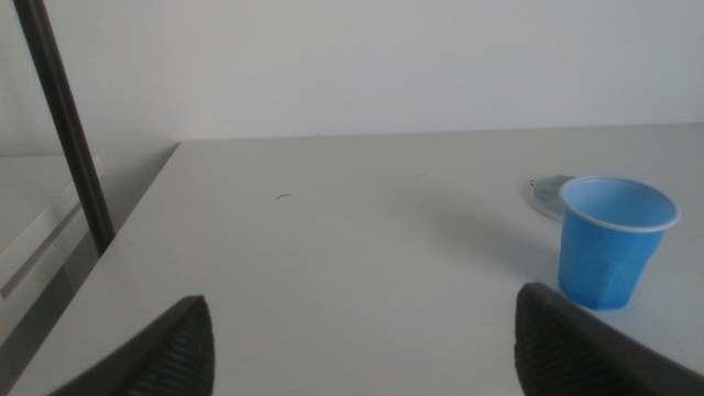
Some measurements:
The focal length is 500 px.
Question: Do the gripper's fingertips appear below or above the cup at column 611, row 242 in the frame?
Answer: Below.

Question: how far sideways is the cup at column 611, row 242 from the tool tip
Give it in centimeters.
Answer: Right 15.9 centimeters.

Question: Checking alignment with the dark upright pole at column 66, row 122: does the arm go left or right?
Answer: Left.

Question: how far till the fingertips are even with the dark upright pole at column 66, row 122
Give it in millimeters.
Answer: 295 millimeters.

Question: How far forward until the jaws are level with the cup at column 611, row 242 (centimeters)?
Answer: 18.4 centimeters.

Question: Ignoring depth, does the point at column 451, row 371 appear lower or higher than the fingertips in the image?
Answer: Lower.

